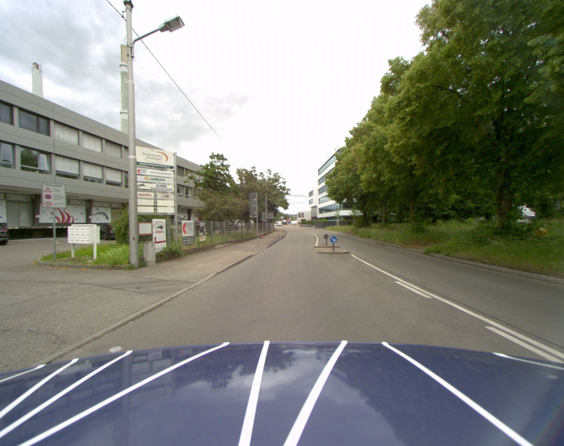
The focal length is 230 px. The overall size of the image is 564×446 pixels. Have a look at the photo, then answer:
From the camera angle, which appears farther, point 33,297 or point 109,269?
point 109,269

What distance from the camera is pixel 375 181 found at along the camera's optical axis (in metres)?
22.0

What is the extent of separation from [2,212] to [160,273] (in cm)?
2258

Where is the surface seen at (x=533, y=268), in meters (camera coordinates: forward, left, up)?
(7.93, -8.06, -1.49)

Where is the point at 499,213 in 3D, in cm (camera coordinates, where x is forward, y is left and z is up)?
(1151, -1016, 46)

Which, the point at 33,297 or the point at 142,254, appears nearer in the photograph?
the point at 33,297

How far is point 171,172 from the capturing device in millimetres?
11717

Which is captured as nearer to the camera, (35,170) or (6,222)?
(6,222)

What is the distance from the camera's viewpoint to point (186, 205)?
128 feet

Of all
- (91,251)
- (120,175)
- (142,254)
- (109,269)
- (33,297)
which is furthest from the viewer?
(120,175)

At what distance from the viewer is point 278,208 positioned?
53.2 metres

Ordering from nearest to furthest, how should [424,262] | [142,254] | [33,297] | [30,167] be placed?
1. [33,297]
2. [142,254]
3. [424,262]
4. [30,167]

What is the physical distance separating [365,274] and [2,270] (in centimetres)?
1310

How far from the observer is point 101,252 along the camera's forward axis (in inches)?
377

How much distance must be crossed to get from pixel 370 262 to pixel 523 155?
7948mm

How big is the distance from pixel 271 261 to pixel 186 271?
4685 millimetres

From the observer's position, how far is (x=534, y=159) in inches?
389

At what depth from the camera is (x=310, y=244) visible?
22566mm

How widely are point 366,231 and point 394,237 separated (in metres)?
11.1

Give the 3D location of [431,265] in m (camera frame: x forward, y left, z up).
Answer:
(10.67, -6.64, -1.88)

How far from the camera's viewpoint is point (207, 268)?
29.8 ft

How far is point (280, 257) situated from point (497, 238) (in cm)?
1051

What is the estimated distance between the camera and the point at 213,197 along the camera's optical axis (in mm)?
19905
